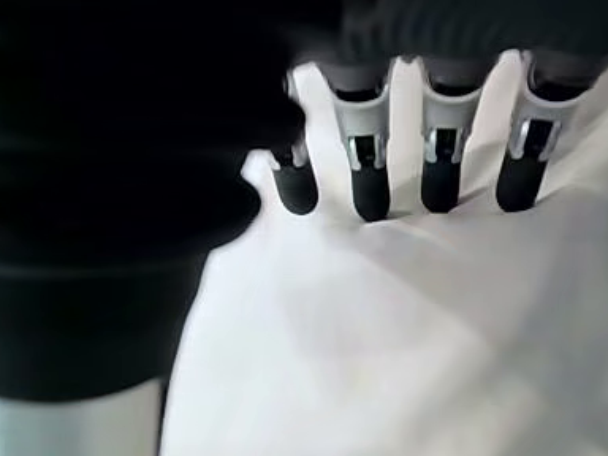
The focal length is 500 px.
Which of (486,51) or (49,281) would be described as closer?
(49,281)

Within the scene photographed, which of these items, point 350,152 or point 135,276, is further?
point 350,152

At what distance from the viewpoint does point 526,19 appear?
3.19 inches

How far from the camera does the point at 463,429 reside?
15.4cm

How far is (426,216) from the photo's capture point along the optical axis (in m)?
0.188

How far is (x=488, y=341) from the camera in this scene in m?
0.162

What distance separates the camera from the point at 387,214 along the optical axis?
0.657 ft

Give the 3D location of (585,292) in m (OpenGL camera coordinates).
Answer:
(0.097, -0.022, -0.163)

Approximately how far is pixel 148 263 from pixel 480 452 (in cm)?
13.4

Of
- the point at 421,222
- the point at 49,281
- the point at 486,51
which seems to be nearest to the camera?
the point at 49,281

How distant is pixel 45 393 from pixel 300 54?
0.178 ft

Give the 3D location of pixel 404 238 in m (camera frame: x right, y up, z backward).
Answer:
(0.038, -0.004, -0.189)

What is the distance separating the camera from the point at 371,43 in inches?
3.23

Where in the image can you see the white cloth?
[513,453]

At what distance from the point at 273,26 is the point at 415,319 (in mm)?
132

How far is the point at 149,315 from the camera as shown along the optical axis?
6.7cm

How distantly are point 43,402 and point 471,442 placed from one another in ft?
0.432

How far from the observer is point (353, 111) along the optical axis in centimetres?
15.5
